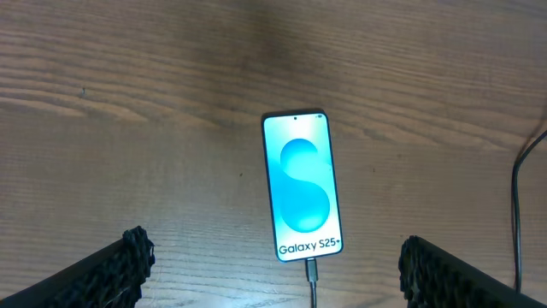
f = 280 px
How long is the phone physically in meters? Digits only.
0.161

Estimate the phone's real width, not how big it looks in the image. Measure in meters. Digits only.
0.074

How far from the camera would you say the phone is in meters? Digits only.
0.301

